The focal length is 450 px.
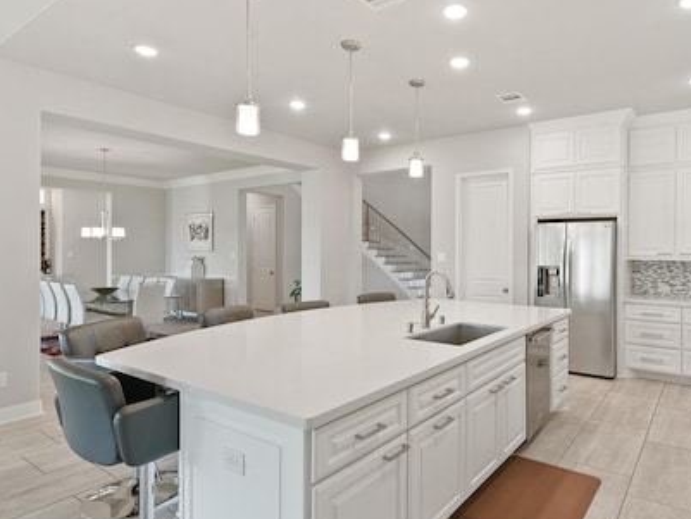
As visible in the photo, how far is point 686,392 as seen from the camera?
3.84 metres

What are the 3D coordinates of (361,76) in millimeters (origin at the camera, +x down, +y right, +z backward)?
(-1585, 164, -3876)

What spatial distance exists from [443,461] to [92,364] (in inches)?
72.0

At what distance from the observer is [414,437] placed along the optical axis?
1.79 m

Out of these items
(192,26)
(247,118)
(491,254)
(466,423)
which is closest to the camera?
(466,423)

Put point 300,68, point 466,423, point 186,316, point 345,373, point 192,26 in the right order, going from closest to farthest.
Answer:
point 345,373 → point 466,423 → point 192,26 → point 300,68 → point 186,316

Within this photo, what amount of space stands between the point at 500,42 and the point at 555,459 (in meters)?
2.92

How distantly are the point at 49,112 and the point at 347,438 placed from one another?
13.6 ft

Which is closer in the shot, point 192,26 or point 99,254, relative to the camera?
point 192,26

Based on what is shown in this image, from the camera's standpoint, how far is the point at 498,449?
2.48 m

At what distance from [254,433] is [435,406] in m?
0.77

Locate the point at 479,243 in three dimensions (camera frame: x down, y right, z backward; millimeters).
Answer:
(-201, 1774, -5581)

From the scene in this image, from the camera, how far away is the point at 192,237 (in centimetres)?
999

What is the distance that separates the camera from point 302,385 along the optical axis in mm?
1659

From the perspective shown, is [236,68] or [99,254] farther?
[99,254]

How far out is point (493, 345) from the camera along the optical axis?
7.58 feet

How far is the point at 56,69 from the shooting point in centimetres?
420

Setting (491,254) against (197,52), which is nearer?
(197,52)

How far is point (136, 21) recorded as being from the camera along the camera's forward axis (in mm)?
3203

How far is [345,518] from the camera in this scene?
151 centimetres

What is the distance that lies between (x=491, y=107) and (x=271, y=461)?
13.7 feet

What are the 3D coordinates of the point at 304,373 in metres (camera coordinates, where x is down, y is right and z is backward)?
(0.45, -0.14, -1.82)

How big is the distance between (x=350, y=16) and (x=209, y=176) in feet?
24.0
